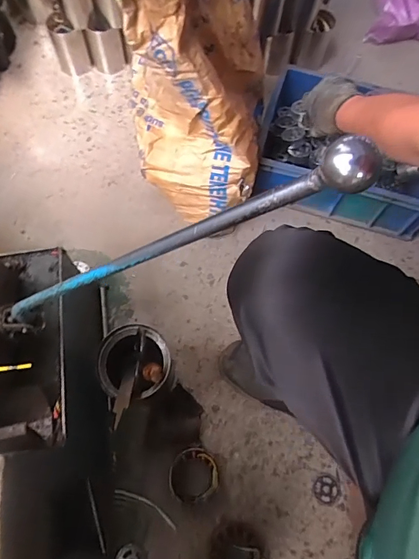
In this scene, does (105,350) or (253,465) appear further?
(253,465)

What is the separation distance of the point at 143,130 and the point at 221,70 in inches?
8.14

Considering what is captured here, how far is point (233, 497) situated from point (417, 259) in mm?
625

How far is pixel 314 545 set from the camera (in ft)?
2.399

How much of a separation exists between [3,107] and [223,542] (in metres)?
1.096

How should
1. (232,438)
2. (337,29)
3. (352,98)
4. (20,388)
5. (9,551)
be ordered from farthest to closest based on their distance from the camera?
(337,29), (232,438), (352,98), (9,551), (20,388)

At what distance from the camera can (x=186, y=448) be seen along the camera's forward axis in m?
0.757

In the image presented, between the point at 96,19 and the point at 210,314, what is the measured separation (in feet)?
2.690

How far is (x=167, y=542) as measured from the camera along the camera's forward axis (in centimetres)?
72.9

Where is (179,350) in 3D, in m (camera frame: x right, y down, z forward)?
(-0.061, 0.141, 0.839)

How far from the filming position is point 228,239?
3.015 ft

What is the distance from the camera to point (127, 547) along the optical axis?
0.712 meters

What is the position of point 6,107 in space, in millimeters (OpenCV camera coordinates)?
(-535, -452, 1039)

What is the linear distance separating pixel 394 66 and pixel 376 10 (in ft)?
0.522

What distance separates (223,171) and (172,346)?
1.192 feet

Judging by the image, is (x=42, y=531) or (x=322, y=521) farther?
(x=322, y=521)

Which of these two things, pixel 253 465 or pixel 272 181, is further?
pixel 272 181

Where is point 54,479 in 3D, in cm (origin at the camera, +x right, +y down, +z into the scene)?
(-25.5, 32.7, 69.4)

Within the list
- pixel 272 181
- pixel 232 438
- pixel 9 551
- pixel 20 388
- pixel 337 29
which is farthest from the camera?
pixel 337 29

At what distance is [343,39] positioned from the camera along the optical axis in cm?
107.0

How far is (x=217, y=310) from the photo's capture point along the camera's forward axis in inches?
34.11

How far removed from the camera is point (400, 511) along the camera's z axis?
344mm

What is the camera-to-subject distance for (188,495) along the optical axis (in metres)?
0.718
